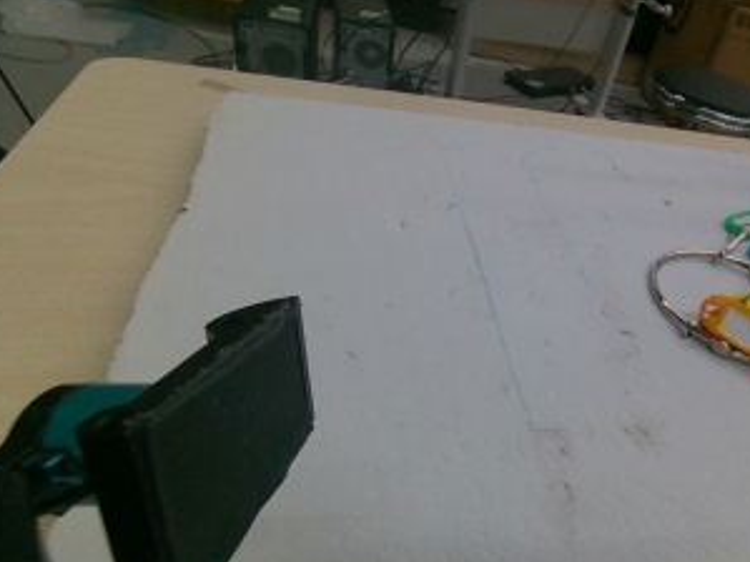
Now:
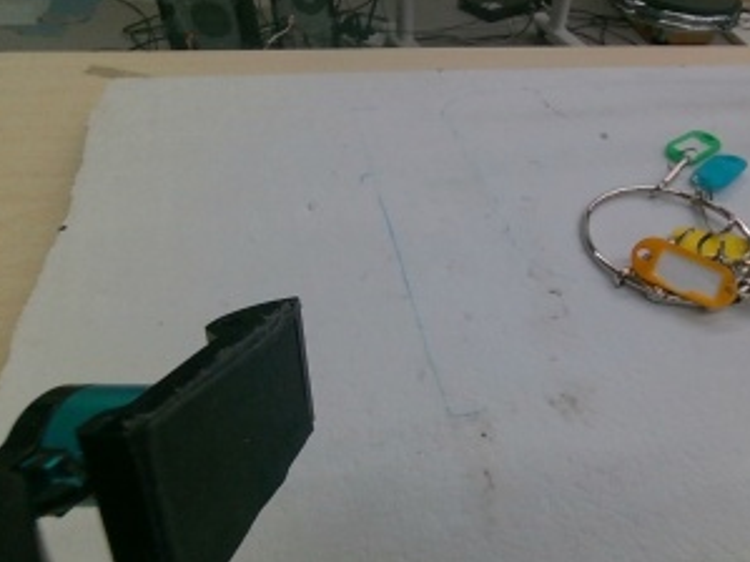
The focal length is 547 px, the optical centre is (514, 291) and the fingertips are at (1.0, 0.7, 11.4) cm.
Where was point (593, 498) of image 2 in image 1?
[666, 525]
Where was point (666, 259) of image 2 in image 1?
[732, 316]
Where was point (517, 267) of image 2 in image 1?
[592, 305]
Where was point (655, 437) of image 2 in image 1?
[724, 478]
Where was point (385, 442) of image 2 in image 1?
[471, 444]
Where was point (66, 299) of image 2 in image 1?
[186, 272]
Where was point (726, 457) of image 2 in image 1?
out of view
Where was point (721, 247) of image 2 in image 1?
out of view
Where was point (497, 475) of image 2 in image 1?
[577, 490]
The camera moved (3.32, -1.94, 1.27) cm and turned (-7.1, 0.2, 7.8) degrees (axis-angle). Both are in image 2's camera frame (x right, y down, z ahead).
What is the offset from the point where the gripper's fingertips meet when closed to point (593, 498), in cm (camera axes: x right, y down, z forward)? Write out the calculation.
Match in image 1: (666, 525)
Lens distortion: small
Corrected for the turn = (666, 525) rotated by (7.1, -0.2, -7.8) degrees = (682, 427)
Disparity in x = 682 - 593 = 89 px
Pixels from centre = 682 - 514 = 168 px
Depth = (focal length * move right - pixels from centre * move ahead) / disparity = (547 * 3.32 - 168 * 1.27) / 89 = (1816.04 - 213.36) / 89 = 1602.68 / 89 = 18.0 cm
Right of the camera = (x - centre x) * depth / focal length = (593 - 514) * 18.0 / 547 = 2.6 cm
Down from the camera = (y - centre y) * depth / focal length = (498 - 291) * 18.0 / 547 = 6.8 cm
Offset = (right, down, depth) - fingertips = (2.6, 6.8, 18.0) - (1.0, 0.7, 11.4) = (1.6, 6.1, 6.6) cm
Is that point where the fingertips would close? no
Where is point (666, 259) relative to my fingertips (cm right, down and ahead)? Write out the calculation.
Match in image 1: (732, 316)
Lens distortion: small
Corrected for the turn = (732, 316) rotated by (7.1, -0.2, -7.8) degrees = (728, 218)
Disparity in x = 728 - 666 = 62 px
Pixels from centre = 728 - 514 = 214 px
Depth = (focal length * move right - pixels from centre * move ahead) / disparity = (547 * 3.32 - 214 * 1.27) / 62 = (1816.04 - 271.78) / 62 = 1544.26 / 62 = 24.9 cm
Right of the camera = (x - centre x) * depth / focal length = (666 - 514) * 24.9 / 547 = 6.9 cm
Down from the camera = (y - centre y) * depth / focal length = (259 - 291) * 24.9 / 547 = -1.5 cm
Offset = (right, down, depth) - fingertips = (6.9, -1.5, 24.9) - (1.0, 0.7, 11.4) = (5.9, -2.2, 13.5) cm
Is that point where the fingertips would close? no
